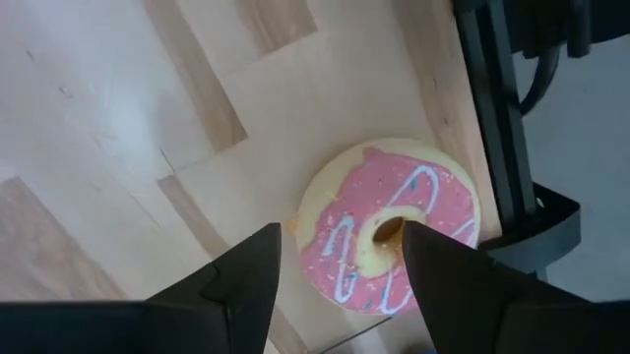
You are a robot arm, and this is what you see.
Query: For the pink-iced donut at (392,180), give the up-or-down offset from the gripper's boresight in the wrist image.
Result: Up by 0.6in.
Query: How much further along its pointing direction must the tool tip go to reach the level of the pink-iced donut at (392,180)?
Options: 2.8in | 0.6in | 1.3in
Result: 0.6in
Query: What's the left-right separation from the fingertips to the pink-iced donut at (392,180)?
Result: Right by 0.7in.
